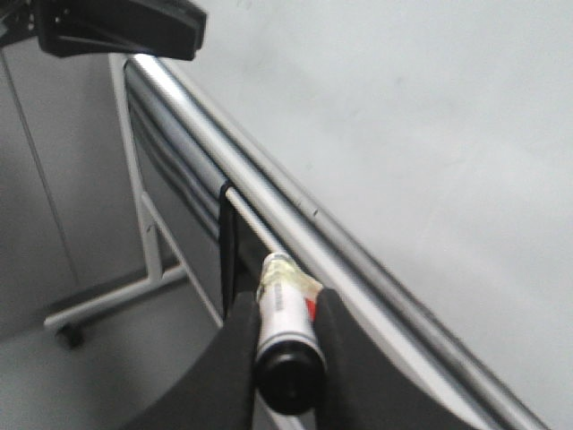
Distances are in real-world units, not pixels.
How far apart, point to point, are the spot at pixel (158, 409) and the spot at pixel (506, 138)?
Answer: 20.1 cm
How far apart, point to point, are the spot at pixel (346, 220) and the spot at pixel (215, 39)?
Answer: 24.1 cm
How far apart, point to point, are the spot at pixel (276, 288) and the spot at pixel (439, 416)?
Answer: 6.0 cm
